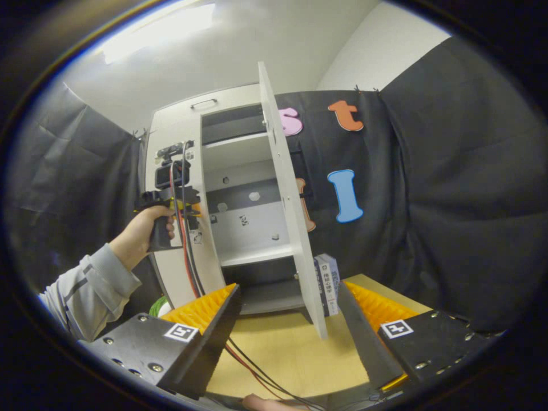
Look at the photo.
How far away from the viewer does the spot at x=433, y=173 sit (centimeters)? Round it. 45 centimeters
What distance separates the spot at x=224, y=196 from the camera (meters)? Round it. 0.61 meters
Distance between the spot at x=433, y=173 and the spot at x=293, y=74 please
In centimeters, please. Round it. 153 centimeters
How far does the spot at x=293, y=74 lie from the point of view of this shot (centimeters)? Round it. 126 centimeters
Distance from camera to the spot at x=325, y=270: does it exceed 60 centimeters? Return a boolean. false
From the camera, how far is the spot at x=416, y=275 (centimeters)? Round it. 57 centimeters
